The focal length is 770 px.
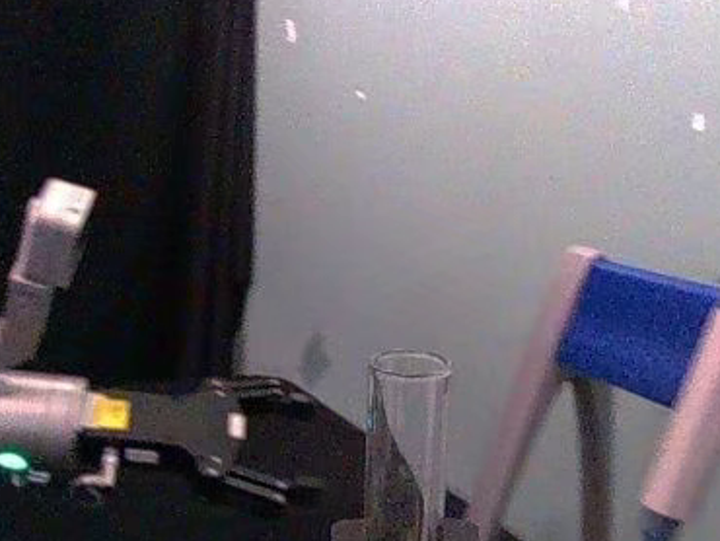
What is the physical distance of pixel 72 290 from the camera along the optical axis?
1044mm

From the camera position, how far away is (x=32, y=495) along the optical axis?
64.7 cm

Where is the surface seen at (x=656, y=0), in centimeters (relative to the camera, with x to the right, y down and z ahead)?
(21.1, -19.2, 54.8)

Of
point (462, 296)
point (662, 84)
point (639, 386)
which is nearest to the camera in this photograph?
point (639, 386)

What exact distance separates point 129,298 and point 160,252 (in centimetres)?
7.9

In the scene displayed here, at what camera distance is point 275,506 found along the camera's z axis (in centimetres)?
44.3

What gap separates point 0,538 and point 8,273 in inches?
19.80

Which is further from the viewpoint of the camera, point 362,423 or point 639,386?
point 362,423

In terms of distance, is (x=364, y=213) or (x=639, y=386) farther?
(x=364, y=213)

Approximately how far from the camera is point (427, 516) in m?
0.139

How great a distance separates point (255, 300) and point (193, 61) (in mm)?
347

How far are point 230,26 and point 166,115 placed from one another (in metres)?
0.153

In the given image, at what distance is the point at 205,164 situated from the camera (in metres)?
1.083

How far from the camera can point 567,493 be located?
2.032ft

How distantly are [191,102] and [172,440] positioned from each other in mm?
729

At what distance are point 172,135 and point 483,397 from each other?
61.5cm

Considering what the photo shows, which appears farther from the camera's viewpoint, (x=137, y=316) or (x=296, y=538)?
(x=137, y=316)

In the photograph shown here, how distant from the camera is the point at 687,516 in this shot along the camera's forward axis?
0.354 metres

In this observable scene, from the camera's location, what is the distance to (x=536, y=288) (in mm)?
654

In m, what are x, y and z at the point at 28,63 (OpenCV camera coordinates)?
(-0.416, -0.259, 0.972)

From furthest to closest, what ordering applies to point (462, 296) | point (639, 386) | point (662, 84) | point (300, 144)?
point (300, 144) → point (462, 296) → point (662, 84) → point (639, 386)

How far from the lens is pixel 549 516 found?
24.87 inches

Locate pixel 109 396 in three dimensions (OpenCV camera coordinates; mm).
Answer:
(-156, 79, 476)
